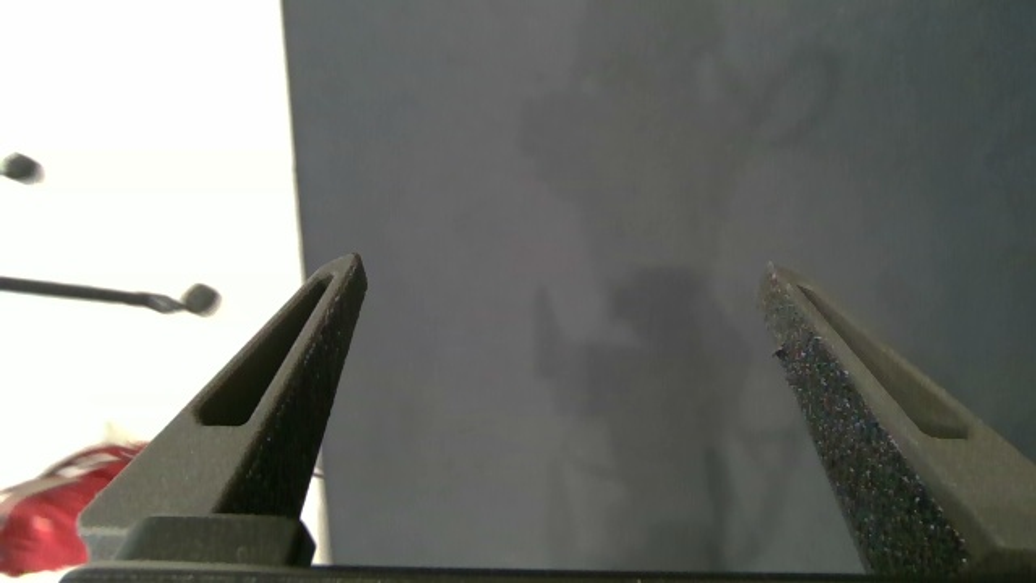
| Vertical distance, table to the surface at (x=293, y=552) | 11 inches |
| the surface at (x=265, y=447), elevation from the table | 11 inches |
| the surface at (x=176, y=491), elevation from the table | 11 inches |
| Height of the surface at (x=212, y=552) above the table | 11 inches |
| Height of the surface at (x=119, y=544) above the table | 11 inches |
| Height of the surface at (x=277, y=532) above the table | 11 inches |
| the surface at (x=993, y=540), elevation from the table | 10 inches |
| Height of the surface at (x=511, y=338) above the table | 0 inches |
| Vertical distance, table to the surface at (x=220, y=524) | 11 inches |
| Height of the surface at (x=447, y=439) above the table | 0 inches |
